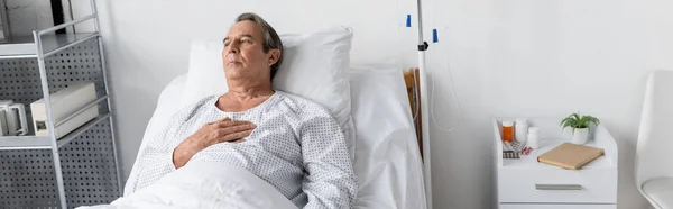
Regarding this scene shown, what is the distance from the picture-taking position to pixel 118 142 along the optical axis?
3.19 meters

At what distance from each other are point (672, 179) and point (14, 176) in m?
2.51

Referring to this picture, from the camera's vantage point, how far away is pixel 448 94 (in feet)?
9.59

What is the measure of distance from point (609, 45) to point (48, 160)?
220 cm

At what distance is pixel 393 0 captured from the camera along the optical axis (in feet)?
9.31

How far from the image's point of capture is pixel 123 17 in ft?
9.93

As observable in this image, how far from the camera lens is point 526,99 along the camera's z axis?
113 inches

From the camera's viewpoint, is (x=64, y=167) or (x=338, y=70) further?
(x=64, y=167)

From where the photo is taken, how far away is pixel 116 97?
314 centimetres

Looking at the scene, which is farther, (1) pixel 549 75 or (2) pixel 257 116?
(1) pixel 549 75

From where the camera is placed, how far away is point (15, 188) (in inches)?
130

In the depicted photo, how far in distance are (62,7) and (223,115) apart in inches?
39.8

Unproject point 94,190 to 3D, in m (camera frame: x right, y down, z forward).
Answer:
(-0.97, 0.34, 3.23)

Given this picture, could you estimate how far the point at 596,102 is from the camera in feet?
9.36

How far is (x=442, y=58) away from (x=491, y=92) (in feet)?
0.71

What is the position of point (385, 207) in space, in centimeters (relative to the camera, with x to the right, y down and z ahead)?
(13, 28, 218)

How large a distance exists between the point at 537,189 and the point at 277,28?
3.56 feet

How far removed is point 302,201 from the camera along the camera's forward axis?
221 centimetres

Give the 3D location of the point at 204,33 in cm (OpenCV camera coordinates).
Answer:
(-49, -26, 299)

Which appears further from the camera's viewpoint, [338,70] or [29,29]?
[29,29]

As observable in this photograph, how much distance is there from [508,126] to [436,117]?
11.4 inches
